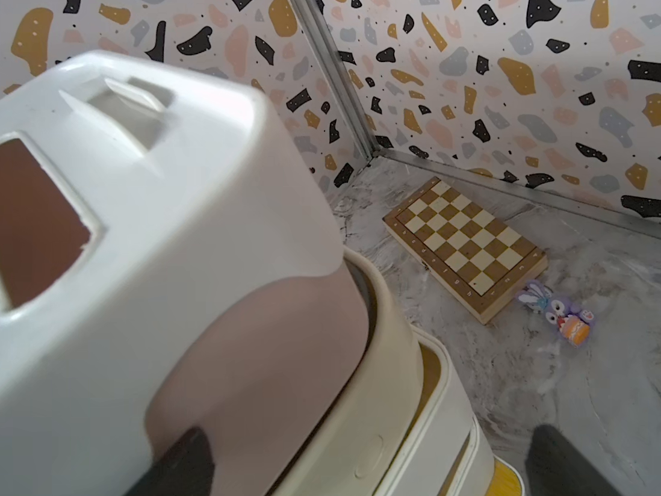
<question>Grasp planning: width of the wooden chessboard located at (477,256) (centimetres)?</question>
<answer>12.4 cm.</answer>
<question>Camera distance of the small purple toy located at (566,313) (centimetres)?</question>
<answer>47.8 cm.</answer>
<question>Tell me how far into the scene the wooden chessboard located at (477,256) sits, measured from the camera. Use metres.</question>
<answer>0.570 m.</answer>
